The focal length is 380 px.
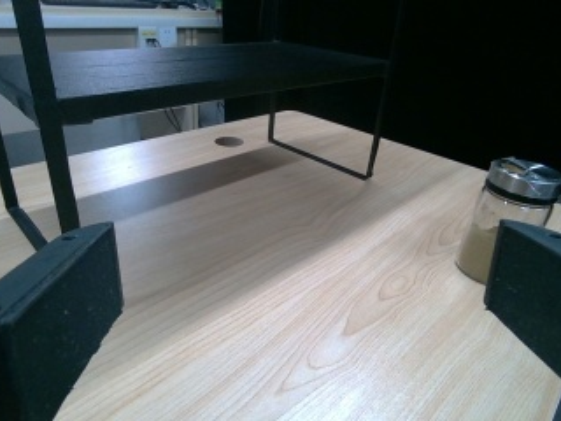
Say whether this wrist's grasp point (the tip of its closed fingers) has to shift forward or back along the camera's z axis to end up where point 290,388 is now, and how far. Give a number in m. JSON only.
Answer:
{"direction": "forward", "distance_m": 0.200}

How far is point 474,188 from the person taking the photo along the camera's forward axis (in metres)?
0.727

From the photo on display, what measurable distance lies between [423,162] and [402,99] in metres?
0.446

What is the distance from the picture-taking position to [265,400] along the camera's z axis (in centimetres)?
30.2

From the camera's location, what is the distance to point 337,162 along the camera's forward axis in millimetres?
787

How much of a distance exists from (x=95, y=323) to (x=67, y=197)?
224 millimetres

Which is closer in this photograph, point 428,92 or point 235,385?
point 235,385

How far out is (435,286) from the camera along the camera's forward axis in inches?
17.87

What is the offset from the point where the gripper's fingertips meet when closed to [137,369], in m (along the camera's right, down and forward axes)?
(-0.125, 0.127, 0.201)

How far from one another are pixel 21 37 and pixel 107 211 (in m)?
0.329

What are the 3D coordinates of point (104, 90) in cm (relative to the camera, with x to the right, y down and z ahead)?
(-14.5, -9.9, 30.4)

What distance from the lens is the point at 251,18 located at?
1.538 m

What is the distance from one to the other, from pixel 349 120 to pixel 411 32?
354 millimetres

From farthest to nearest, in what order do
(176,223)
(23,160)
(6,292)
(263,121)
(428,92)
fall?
(23,160) → (428,92) → (263,121) → (176,223) → (6,292)

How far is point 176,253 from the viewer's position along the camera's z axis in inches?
18.28

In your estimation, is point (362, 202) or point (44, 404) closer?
point (44, 404)

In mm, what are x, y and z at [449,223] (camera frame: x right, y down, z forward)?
(258, 20, 594)

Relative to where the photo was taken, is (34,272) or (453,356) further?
(453,356)

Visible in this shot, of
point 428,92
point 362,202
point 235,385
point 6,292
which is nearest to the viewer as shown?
point 6,292

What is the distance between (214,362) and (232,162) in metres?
0.472

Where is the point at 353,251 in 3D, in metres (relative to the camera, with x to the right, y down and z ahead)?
(0.094, 0.054, 0.503)

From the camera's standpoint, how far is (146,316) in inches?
14.46

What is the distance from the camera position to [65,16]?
1381 millimetres

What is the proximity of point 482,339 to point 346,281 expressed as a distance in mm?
146

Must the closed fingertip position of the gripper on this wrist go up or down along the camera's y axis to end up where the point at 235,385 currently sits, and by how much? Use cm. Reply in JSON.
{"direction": "down", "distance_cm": 13.7}

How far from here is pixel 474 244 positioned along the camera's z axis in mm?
460

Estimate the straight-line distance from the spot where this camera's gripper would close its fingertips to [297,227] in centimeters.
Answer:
43.4
